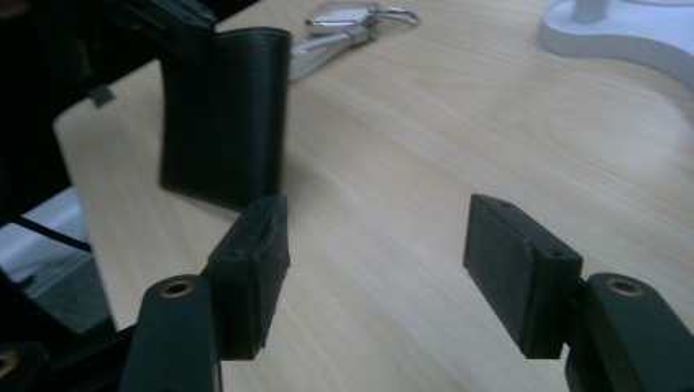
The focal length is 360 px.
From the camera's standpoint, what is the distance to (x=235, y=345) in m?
0.070

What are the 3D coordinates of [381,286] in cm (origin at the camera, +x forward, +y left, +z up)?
(16.8, -1.6, -4.2)

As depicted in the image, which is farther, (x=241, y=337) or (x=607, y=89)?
(x=607, y=89)

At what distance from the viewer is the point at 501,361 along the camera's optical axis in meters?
0.137

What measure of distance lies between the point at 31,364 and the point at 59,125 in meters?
0.394

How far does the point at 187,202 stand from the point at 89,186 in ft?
0.339

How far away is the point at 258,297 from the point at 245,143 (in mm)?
138

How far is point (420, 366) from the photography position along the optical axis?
0.467 feet

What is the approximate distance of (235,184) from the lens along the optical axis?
7.99 inches

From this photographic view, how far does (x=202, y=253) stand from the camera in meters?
0.206

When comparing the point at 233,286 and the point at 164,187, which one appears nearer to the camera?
the point at 233,286

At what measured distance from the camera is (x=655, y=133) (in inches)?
7.26

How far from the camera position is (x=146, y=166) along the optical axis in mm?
273

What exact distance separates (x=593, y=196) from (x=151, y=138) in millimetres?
311

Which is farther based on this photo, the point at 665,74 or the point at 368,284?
the point at 665,74

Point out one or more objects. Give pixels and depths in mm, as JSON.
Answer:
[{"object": "wallet", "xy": [223, 115], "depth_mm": 198}]

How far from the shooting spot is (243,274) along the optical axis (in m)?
0.067

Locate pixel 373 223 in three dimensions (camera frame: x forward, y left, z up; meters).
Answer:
(0.191, -0.014, -0.015)
